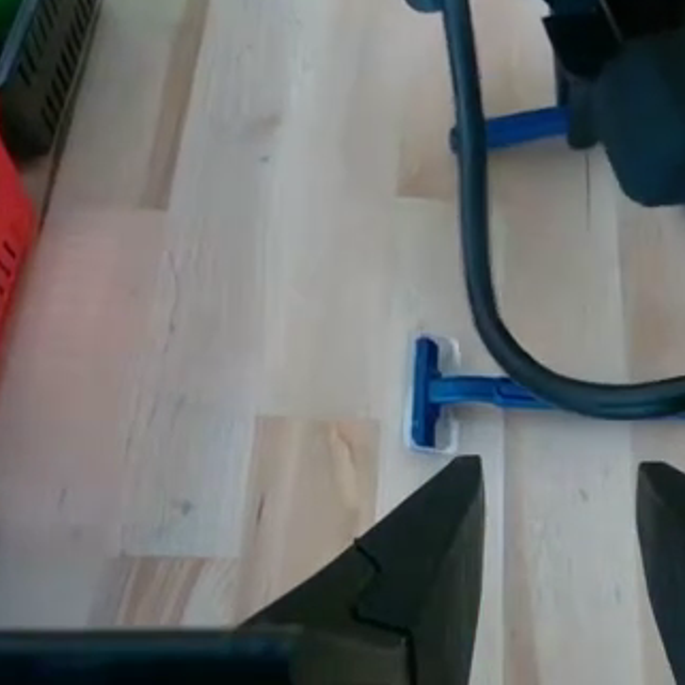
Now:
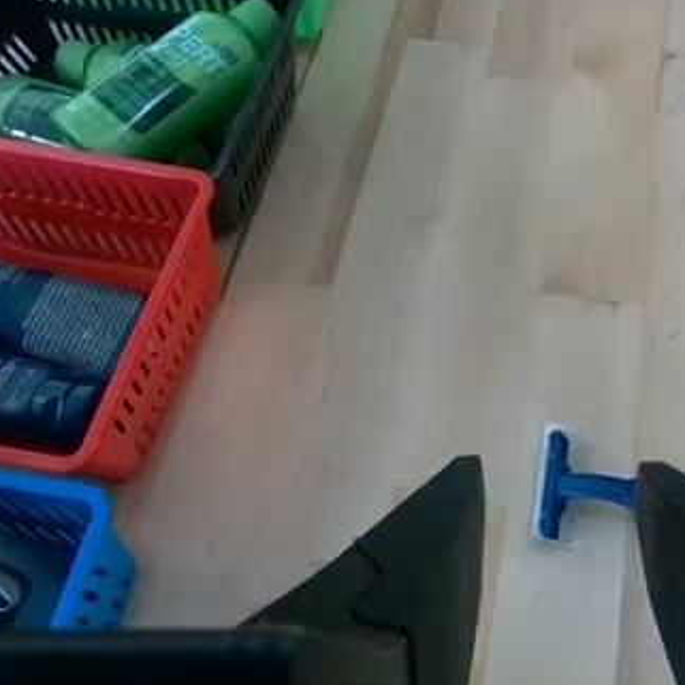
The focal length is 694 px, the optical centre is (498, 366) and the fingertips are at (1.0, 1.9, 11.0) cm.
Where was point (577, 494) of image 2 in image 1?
[449, 399]
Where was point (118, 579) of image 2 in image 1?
out of view
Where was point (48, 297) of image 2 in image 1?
out of view
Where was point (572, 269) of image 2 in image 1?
[430, 171]
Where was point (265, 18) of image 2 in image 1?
out of view
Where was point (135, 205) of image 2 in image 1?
out of view
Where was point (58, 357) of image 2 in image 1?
out of view
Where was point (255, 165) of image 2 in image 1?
[56, 74]
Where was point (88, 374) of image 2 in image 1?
out of view
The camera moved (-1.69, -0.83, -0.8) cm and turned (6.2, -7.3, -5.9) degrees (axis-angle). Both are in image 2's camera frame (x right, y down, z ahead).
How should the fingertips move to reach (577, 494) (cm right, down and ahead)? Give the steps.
Match in image 1: (449, 399)
Lens distortion: small
Corrected for the turn = (449, 399) rotated by (-6.2, 7.3, 5.9) degrees = (530, 474)
Shift in x = 530 - 577 = -47 px
Pixels from centre = 530 - 498 = 32 px
Depth = (focal length × move right - pixels from centre × move ahead) / shift = (694 × (-1.69) - 32 × (-0.8)) / (-47) = (-1172.86 - (-25.6)) / (-47) = -1147.26 / (-47) = 24.4 cm
Right of the camera = (x - centre x) × depth / focal length = (577 - 498) × 24.4 / 694 = 2.8 cm
Down from the camera = (y - centre y) × depth / focal length = (494 - 366) × 24.4 / 694 = 4.5 cm
Offset = (right, down, depth) - fingertips = (2.8, 4.5, 24.4) - (1.0, 1.9, 11.0) = (1.8, 2.6, 13.4) cm
Would the fingertips close on that exact spot? no
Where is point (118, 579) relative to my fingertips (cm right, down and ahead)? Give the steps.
Match in image 1: out of view, so can't triangulate
Depth by eye ≈ 22.0 cm
Right of the camera ≈ -12.2 cm
Down from the camera ≈ 6.8 cm
Offset = (right, down, depth) - fingertips = (-12.2, 6.8, 22.0) - (1.0, 1.9, 11.0) = (-13.2, 4.9, 11.0) cm
Would the fingertips close on that exact spot? no
